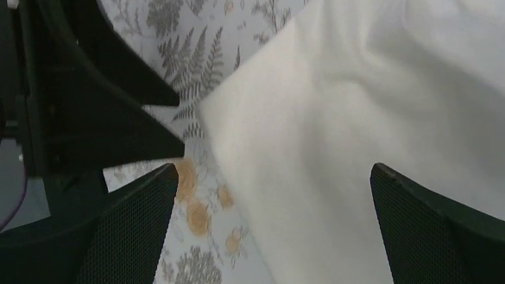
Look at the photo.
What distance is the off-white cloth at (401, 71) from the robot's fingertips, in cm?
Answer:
around 10.8 centimetres
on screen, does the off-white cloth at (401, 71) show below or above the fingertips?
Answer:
above
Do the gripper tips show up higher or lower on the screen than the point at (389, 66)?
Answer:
lower
